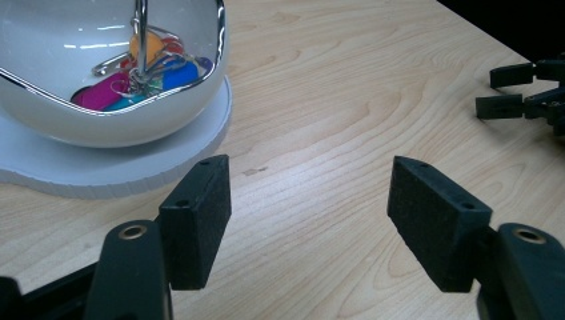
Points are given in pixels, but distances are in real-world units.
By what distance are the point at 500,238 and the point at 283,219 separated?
144 millimetres

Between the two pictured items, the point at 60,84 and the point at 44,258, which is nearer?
the point at 44,258

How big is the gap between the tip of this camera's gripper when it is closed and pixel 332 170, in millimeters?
120

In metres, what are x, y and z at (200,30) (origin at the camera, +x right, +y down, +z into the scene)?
(-0.056, -0.089, 0.196)

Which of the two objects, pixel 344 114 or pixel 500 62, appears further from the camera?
pixel 500 62

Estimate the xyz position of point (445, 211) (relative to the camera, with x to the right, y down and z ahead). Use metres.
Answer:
(0.040, 0.013, 0.071)

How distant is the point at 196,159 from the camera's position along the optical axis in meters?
0.199

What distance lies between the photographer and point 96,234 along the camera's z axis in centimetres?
16.6

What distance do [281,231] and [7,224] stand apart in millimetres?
156

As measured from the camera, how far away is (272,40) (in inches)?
12.62

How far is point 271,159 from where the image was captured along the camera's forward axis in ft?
0.734

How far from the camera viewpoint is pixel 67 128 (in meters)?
0.136

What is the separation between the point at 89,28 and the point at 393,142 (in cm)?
25.6

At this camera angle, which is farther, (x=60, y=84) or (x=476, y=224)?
(x=60, y=84)

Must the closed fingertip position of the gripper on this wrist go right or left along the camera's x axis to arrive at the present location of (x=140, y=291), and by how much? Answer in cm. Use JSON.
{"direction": "left", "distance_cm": 3.4}

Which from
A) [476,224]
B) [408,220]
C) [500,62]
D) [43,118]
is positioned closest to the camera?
[476,224]

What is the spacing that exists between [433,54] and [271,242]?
1.125 ft

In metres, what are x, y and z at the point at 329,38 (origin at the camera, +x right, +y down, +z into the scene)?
(0.057, -0.148, 0.348)

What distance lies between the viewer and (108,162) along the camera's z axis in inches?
7.06

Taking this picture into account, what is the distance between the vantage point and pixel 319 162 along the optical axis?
232 millimetres

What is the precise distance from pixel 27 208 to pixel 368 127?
256 mm

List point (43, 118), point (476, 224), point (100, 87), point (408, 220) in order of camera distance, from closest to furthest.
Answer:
1. point (476, 224)
2. point (408, 220)
3. point (43, 118)
4. point (100, 87)

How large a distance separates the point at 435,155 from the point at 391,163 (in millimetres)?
50

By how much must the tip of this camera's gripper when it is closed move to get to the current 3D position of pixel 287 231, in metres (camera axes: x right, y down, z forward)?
(-0.007, 0.040, 0.079)

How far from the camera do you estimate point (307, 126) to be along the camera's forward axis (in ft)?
0.829

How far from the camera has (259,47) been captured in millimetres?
307

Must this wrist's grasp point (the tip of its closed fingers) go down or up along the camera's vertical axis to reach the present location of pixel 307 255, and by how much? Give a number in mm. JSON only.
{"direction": "down", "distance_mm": 54}
